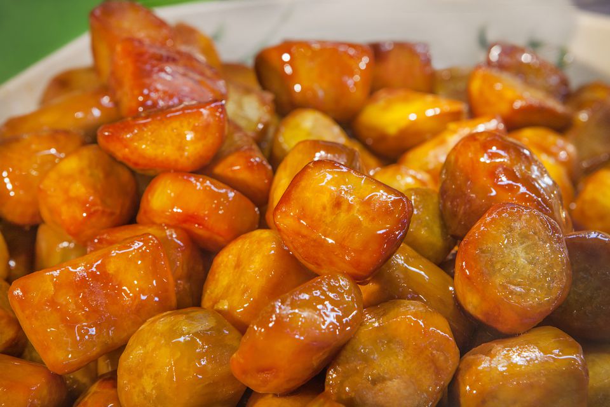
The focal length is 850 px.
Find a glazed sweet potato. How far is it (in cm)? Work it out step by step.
Position in the image: (93, 302)
Opposite edges: (27, 334), (168, 265)
Size in the image = sqrt((168 - 27)^2 + (334 - 265)^2) = 157 px
True size: about 5.5 cm
Depth = focal length * true size / size in the image = 850 * 5.5 / 157 = 29.8 cm
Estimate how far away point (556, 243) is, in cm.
29.0
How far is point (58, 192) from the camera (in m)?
0.341
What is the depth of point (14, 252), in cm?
36.6
